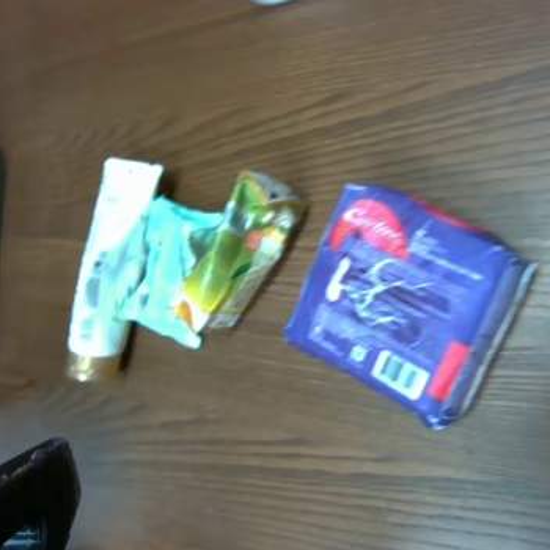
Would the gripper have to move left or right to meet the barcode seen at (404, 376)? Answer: That's right.
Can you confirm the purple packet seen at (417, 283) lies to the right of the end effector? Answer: yes
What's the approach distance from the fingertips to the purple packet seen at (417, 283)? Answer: About 21.8 cm along the axis.
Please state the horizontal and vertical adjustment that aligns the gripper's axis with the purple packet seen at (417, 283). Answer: Go 5.9 cm right and 6.3 cm down.
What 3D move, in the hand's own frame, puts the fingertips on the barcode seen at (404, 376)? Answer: Move the gripper 5.1 cm right, 11.6 cm down and 19.4 cm forward.
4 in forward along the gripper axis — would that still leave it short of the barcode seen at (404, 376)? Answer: yes
